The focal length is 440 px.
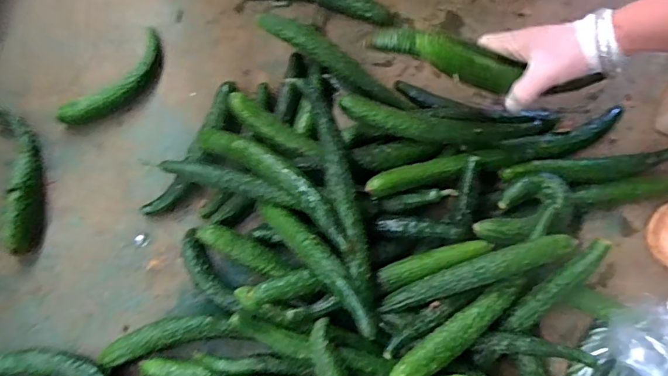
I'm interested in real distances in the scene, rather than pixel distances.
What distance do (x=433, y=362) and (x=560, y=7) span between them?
0.51 meters

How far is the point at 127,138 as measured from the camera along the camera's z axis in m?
0.57

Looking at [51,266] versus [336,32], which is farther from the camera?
[336,32]

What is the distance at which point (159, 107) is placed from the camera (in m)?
0.58

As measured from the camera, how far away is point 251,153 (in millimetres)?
490

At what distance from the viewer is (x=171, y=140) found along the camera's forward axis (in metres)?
0.57

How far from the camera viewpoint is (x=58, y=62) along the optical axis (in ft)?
1.98

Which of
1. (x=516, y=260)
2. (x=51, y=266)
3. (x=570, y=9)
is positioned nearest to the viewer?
(x=516, y=260)

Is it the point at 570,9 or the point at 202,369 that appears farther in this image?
the point at 570,9

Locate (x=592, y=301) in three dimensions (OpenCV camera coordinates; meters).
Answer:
(0.272, 0.120, 0.467)

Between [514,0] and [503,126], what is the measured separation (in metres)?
0.23

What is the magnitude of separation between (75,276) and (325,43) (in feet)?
1.36

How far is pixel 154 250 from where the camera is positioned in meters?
0.54

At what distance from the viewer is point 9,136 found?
1.876ft

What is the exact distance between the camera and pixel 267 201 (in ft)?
1.67

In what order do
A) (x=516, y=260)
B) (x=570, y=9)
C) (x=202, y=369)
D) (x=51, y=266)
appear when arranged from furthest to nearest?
(x=570, y=9) → (x=51, y=266) → (x=202, y=369) → (x=516, y=260)

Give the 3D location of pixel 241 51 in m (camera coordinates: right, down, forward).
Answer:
(-0.128, -0.189, 0.611)

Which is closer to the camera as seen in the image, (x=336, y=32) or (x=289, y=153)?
(x=289, y=153)

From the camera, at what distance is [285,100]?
0.56 meters

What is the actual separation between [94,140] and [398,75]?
40.7cm

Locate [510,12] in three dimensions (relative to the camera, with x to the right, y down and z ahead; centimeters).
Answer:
(24.6, -24.5, 61.8)

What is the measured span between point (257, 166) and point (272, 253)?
102mm

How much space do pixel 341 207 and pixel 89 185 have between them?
0.34 m
